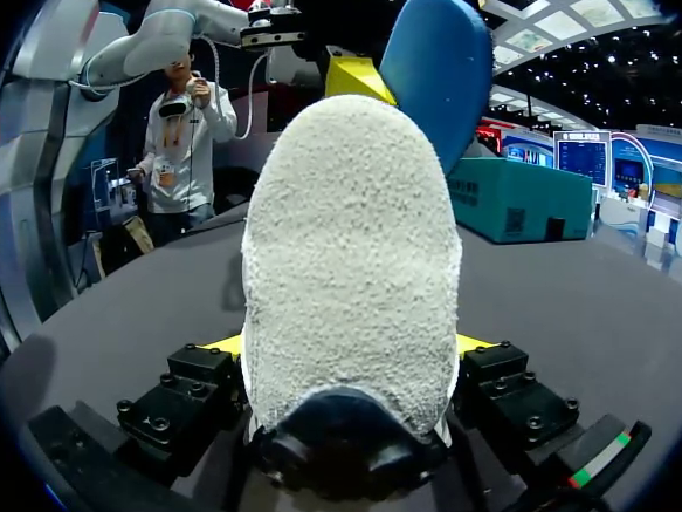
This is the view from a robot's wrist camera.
Question: Can you tell how far the surface at (x=521, y=80) is from the camera? A rough figure will do.
Answer: About 4195 mm.

Question: what depth is the surface at (x=505, y=364) at
A rough figure will do.
Answer: Estimated at 63 mm.

Question: Quick check: how far is the surface at (x=460, y=322) from the surface at (x=461, y=179)? A rough figure will do.
Answer: 383 mm or so.

